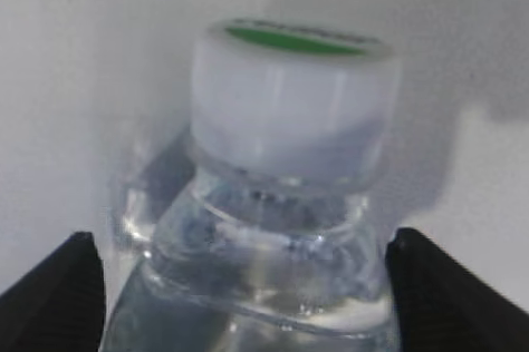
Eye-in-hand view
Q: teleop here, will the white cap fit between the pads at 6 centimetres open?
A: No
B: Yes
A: B: Yes
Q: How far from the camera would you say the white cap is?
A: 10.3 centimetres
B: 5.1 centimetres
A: A: 10.3 centimetres
